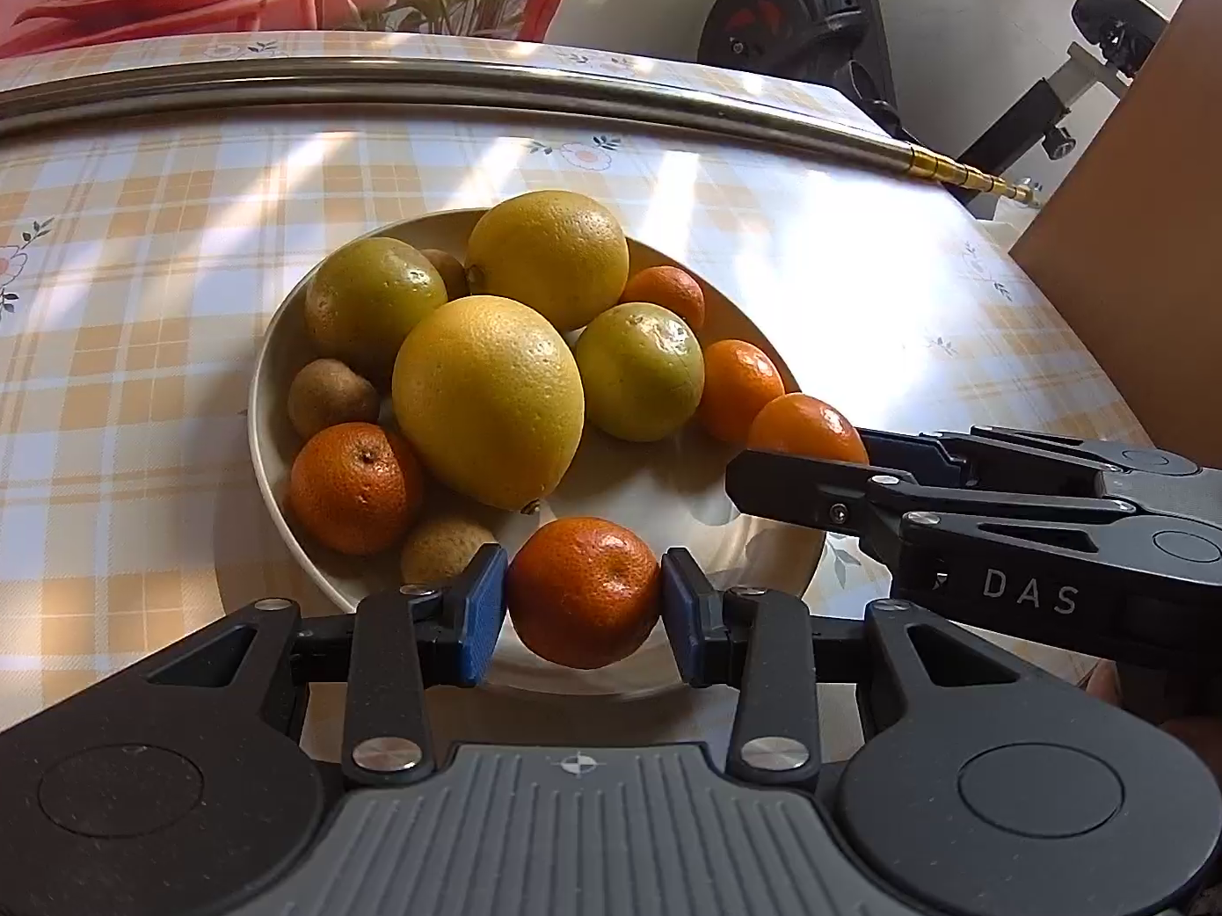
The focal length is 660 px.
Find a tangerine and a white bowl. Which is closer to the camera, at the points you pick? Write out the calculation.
Tangerine: pixel (585, 589), depth ≈ 12.5 cm
White bowl: pixel (268, 418), depth ≈ 17.8 cm
Depths: 12.5 < 17.8
Closer: tangerine
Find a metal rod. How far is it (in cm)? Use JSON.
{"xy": [418, 92], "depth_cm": 33.9}
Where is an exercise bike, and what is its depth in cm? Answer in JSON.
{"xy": [857, 4], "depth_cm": 98.7}
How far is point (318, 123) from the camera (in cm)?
31.7
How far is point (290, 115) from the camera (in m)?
0.317
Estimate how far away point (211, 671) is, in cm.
7.7
